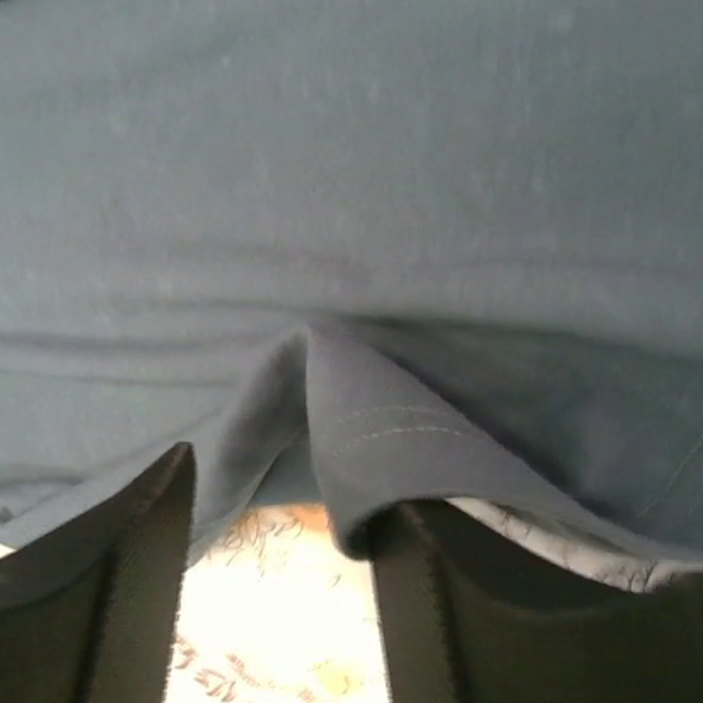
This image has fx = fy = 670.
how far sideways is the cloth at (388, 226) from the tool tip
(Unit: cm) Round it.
3 centimeters to the right

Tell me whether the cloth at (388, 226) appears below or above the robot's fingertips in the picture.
above

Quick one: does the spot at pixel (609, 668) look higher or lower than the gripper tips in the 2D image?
lower

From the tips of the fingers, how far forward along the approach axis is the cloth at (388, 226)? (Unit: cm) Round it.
about 5 centimeters

